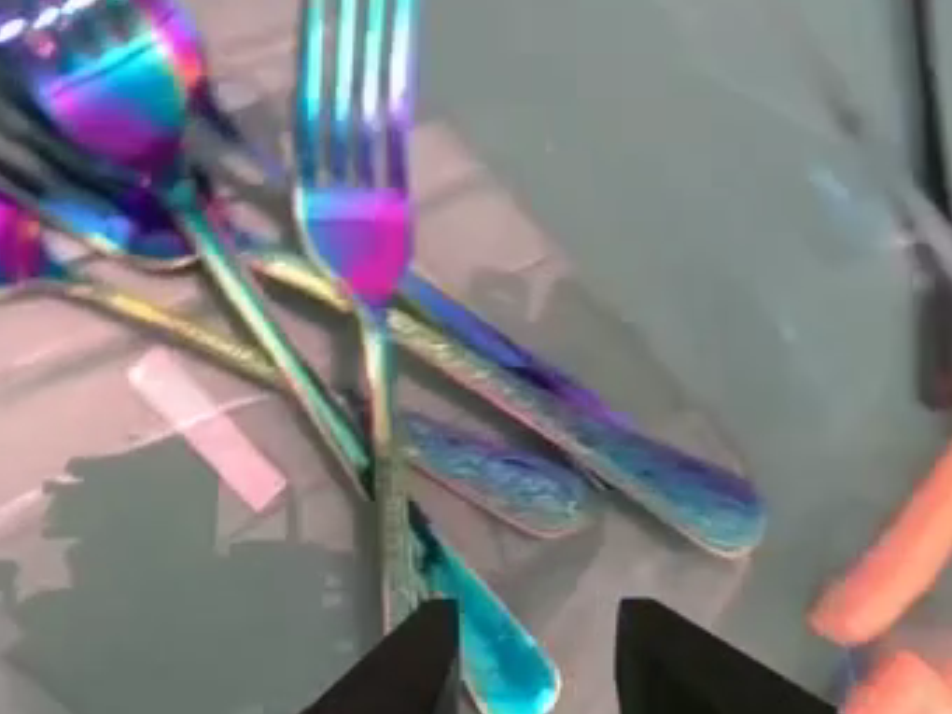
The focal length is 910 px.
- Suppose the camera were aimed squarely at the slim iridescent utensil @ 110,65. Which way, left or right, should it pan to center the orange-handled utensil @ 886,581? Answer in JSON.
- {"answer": "right"}
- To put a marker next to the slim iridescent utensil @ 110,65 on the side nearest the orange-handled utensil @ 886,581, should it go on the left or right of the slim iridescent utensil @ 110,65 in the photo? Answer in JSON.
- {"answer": "right"}
